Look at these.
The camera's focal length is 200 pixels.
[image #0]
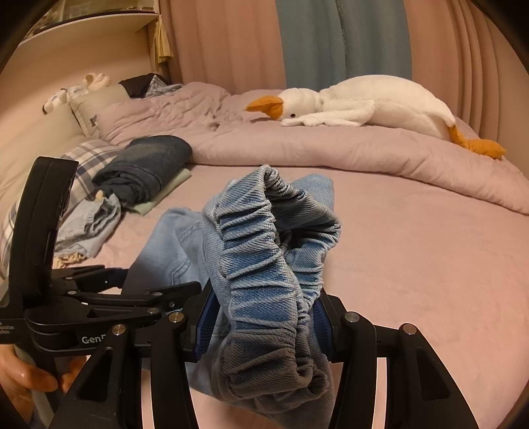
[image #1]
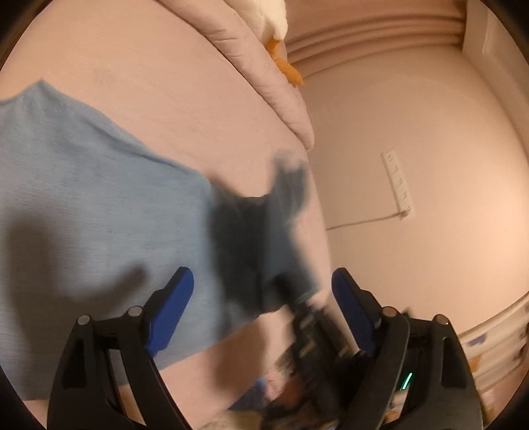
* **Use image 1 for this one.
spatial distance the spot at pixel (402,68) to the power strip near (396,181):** 97.0 cm
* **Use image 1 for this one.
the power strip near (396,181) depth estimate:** 106.4 cm
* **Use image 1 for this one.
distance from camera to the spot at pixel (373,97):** 112.9 cm
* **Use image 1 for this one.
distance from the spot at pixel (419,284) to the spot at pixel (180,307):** 135.5 cm
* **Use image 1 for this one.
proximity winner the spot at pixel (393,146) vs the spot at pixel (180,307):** The spot at pixel (180,307)
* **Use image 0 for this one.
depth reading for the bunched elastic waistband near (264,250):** 8.4 cm
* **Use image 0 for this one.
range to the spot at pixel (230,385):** 7.2 cm
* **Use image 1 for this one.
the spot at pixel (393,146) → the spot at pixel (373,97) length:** 41.5 cm
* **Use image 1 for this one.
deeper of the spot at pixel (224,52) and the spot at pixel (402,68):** The spot at pixel (402,68)
